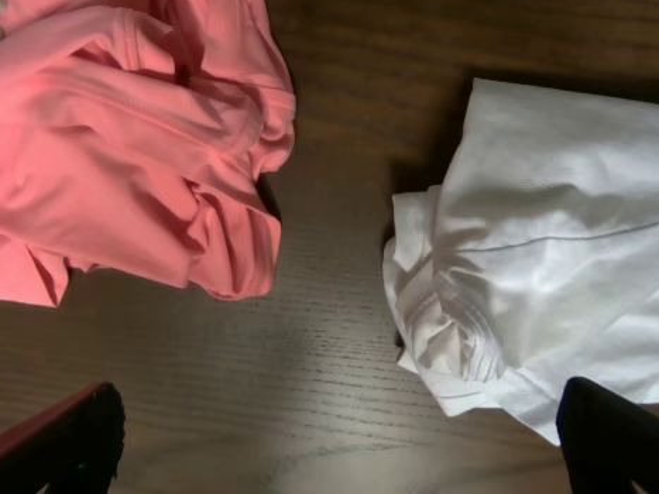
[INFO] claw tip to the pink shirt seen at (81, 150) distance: 174 millimeters
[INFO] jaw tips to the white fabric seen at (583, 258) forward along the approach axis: 125 millimeters
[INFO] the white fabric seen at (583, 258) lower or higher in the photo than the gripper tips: higher
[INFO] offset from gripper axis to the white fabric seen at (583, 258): 124 millimeters right, 34 millimeters down
